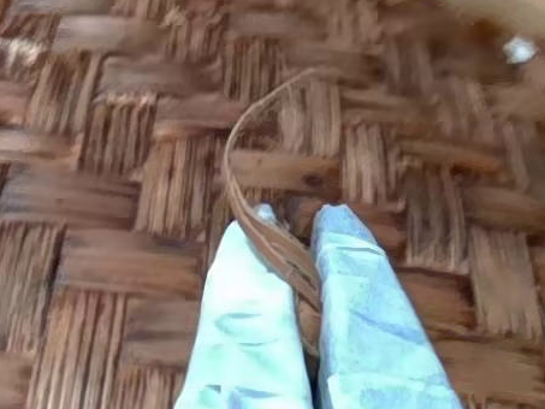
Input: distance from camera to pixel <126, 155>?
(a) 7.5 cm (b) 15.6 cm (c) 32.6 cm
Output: b
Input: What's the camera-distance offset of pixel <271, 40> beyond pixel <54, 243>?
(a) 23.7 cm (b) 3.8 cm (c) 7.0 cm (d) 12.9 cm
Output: b
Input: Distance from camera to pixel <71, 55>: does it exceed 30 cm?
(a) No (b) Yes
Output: a
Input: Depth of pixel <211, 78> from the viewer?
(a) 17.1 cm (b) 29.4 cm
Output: a
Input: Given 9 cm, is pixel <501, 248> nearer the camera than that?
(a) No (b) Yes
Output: a
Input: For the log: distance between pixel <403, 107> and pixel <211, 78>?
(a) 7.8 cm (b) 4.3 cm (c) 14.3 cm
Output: b
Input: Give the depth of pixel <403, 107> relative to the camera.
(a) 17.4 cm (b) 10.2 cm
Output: a
